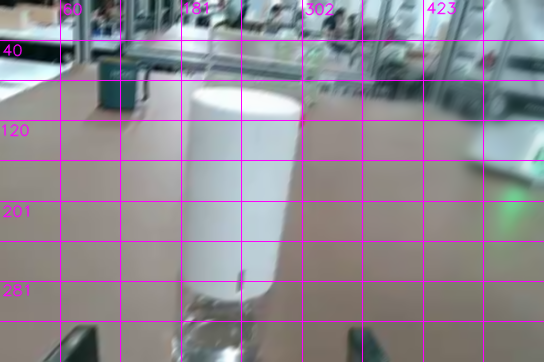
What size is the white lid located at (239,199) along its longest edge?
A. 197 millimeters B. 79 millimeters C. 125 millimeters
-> C.
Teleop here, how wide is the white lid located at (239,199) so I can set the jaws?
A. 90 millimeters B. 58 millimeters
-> B.
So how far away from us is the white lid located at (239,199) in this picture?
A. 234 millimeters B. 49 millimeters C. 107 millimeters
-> A.
